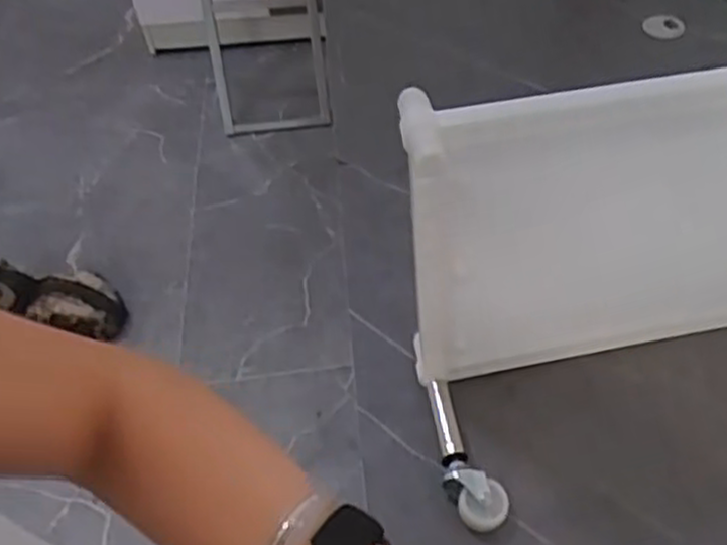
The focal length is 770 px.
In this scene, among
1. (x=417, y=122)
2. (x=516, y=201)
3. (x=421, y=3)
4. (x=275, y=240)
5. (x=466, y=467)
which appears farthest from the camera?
(x=275, y=240)

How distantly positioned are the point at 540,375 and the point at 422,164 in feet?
1.00

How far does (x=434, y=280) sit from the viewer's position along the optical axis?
59.1cm

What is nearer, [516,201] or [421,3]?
[516,201]

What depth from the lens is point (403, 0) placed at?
1.23m

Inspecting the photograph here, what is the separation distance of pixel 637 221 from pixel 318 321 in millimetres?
1080

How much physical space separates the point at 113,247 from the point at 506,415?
1.36 m

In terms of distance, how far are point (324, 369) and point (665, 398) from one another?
991 millimetres

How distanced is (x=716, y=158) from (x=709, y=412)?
0.25 meters

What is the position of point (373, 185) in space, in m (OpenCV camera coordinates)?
(0.012, -0.097, 0.855)

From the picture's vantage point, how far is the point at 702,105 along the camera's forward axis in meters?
0.51

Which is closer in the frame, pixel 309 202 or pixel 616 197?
pixel 616 197

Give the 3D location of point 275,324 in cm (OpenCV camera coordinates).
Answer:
(-18.1, 10.9, 165.7)

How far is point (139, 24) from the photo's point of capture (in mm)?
2235

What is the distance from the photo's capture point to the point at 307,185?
73.47 inches

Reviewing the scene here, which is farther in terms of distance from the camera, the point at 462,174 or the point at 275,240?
the point at 275,240

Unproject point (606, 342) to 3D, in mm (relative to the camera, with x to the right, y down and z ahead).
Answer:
(224, 64, 695)

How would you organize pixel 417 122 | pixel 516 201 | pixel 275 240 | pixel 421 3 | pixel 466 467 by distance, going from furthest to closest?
1. pixel 275 240
2. pixel 421 3
3. pixel 466 467
4. pixel 516 201
5. pixel 417 122

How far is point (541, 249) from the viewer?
23.15 inches

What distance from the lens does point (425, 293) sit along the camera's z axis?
1.982ft

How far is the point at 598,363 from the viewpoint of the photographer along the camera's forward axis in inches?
27.65

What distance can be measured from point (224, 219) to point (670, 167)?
140.3cm

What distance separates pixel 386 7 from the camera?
3.906 feet
